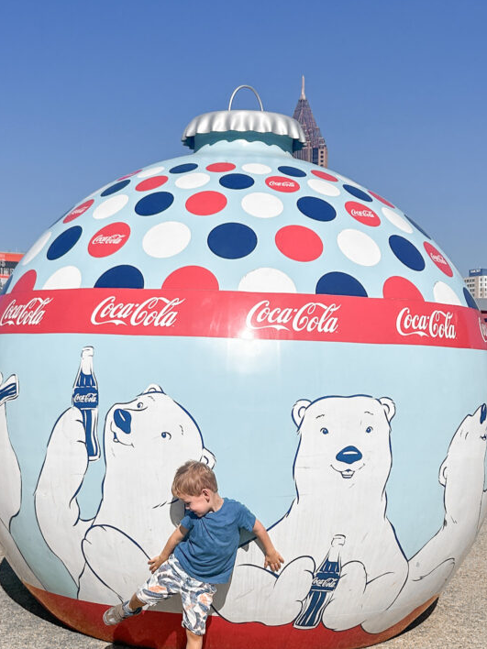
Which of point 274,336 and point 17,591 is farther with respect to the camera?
point 17,591

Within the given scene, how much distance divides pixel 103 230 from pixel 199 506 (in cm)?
204

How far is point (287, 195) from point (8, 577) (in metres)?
4.37

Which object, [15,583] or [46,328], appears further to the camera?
[15,583]

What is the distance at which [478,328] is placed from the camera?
5715mm

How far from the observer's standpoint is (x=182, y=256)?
5.04 m

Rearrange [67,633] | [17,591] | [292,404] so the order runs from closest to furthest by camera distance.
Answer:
[292,404]
[67,633]
[17,591]

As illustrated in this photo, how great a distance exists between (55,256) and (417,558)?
3.17 metres

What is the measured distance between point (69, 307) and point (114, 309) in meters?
0.36

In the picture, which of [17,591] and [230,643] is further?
[17,591]

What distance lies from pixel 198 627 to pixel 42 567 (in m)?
1.23

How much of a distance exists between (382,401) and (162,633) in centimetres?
210

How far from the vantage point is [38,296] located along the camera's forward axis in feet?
17.4

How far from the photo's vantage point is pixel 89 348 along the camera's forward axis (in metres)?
4.91

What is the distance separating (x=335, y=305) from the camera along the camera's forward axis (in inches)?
193

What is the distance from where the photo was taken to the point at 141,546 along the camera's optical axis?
4.76 metres

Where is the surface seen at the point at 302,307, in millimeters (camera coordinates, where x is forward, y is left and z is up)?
(4855, -357, 103)

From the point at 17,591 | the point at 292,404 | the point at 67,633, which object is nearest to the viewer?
the point at 292,404

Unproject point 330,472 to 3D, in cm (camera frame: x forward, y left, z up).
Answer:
(470, -52, -88)

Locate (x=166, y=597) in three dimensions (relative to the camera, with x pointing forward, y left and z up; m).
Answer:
(4.79, 0.47, -1.66)

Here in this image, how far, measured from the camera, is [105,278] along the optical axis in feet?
16.6

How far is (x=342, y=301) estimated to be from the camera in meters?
4.94

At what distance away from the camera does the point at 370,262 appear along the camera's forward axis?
17.1 ft
